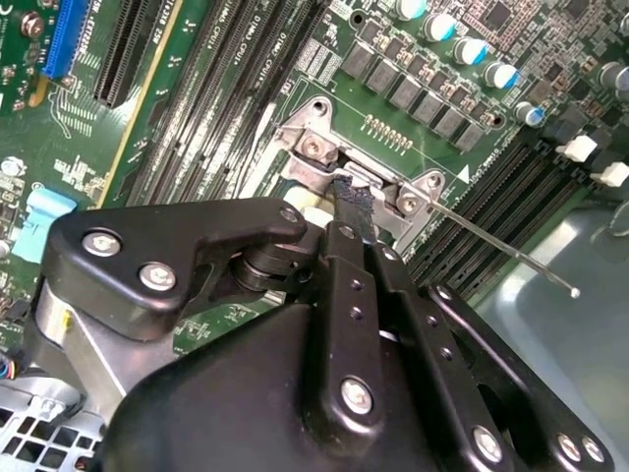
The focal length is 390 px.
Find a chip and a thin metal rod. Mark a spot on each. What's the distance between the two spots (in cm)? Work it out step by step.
Chip: at (409, 88), depth ≈ 13.7 cm
Thin metal rod: at (446, 211), depth ≈ 15.1 cm
Difference in the image plane ≈ 4.6 cm
Depth difference = 15.1 − 13.7 = 1.4 cm
Total distance = √(difference in the image plane² + depth difference²) = √(4.6² + 1.4²) = 4.8 cm
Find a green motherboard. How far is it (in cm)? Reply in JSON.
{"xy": [167, 103], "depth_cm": 13.9}
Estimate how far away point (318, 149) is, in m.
0.147
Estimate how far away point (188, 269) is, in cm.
7.4
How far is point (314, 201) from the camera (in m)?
0.159
